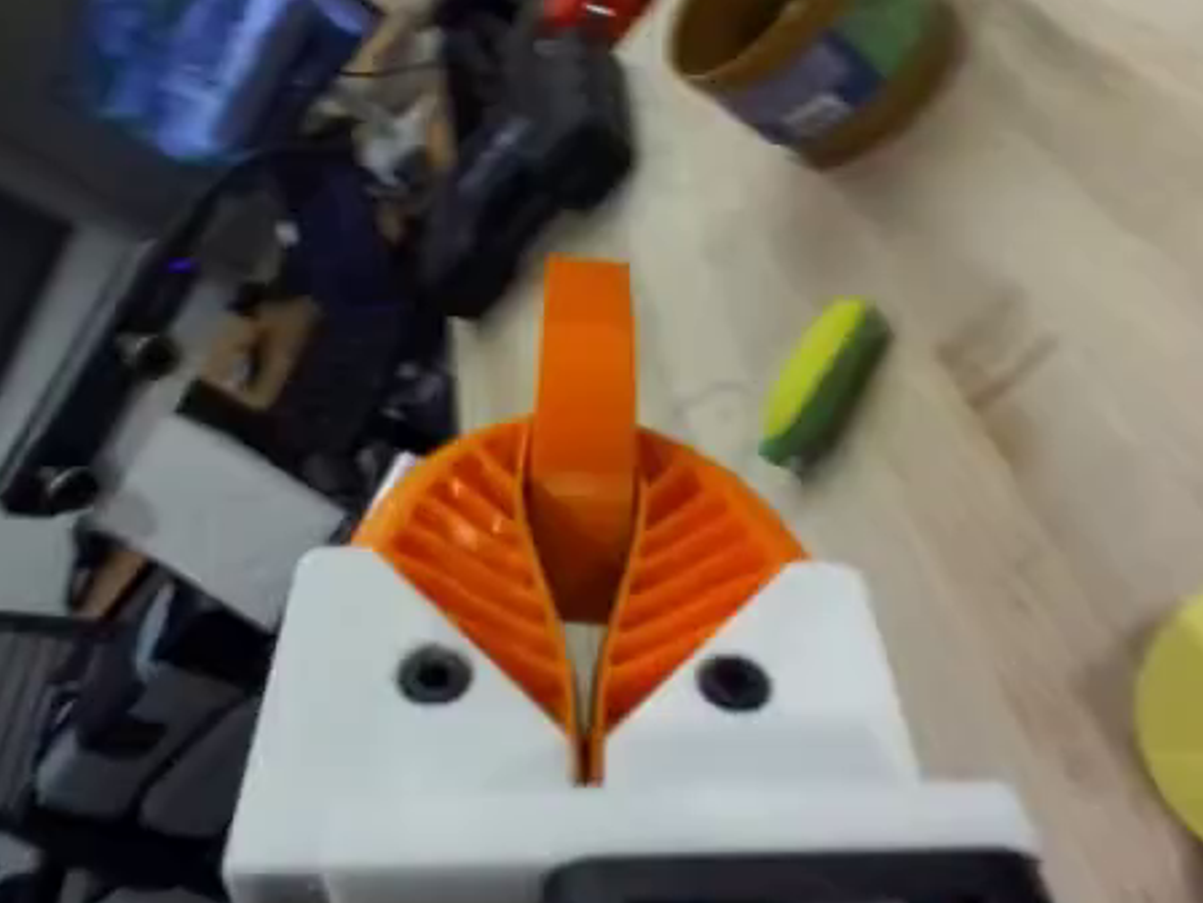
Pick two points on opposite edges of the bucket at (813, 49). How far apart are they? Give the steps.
True size ≈ 15.8 cm
Edges: (671, 60), (952, 60)
Size in pixels = 952 − 671 = 281 px
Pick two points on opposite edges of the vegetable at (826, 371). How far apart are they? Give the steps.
True size ≈ 9.3 cm
Edges: (781, 464), (863, 299)
Size in pixels = √((863 − 781)² + (464 − 299)²) = 184 px
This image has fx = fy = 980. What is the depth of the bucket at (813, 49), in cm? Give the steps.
Depth = focal length × true size / size in pixels = 980 × 15.8 / 281 = 55.1 cm
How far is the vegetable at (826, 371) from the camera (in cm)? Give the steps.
Depth = focal length × true size / size in pixels = 980 × 9.3 / 184 = 49.5 cm
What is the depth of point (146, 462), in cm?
39.6
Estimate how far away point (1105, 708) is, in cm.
33.4
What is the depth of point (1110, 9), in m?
0.492
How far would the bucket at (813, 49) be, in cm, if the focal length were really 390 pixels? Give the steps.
Depth = focal length × true size / size in pixels = 390 × 15.8 / 281 = 21.9 cm
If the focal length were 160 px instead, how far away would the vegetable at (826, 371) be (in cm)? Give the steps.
Depth = focal length × true size / size in pixels = 160 × 9.3 / 184 = 8.1 cm
